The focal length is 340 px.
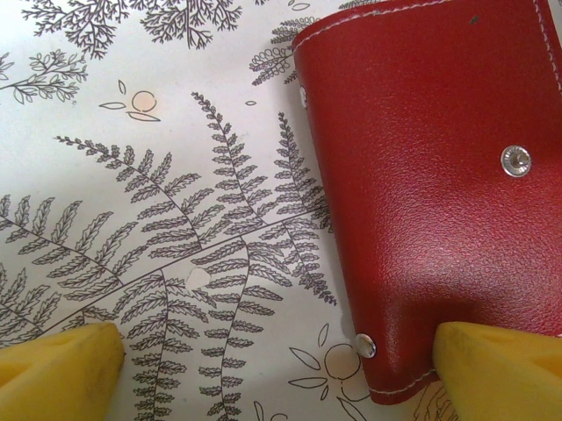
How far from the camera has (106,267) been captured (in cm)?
9.9

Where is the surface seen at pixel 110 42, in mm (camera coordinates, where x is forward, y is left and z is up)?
(110, 56, 55)

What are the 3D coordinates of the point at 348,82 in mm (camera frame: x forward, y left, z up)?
(92, -17, 35)

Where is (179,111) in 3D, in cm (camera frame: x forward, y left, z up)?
(10.8, 3.3, 3.1)

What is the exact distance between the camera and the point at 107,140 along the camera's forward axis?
0.344ft

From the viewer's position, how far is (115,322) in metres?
0.097

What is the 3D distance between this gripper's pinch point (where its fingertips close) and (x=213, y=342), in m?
0.023

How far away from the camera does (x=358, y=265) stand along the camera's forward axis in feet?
0.296

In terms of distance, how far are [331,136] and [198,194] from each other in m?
0.043

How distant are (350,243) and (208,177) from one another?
47 mm

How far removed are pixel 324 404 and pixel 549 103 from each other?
0.105m

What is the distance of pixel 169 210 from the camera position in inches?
4.05

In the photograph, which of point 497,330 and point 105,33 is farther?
point 105,33

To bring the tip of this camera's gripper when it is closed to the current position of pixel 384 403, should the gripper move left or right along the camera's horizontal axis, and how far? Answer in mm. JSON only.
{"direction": "right", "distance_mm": 25}

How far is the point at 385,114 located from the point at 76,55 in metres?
0.098

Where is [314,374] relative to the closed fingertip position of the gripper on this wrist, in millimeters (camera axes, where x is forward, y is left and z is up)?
(5, -7, -13)

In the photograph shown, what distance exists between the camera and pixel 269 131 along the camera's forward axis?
109 millimetres

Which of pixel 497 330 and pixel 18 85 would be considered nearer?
pixel 497 330

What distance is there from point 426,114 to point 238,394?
3.67 inches

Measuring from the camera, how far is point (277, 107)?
0.361 ft

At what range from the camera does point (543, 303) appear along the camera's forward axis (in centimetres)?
9.0

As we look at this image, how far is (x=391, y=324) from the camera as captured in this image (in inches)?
3.48

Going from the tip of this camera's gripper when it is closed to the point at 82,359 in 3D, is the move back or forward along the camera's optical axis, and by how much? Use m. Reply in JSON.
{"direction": "back", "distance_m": 0.023}

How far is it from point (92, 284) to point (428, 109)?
0.106 m
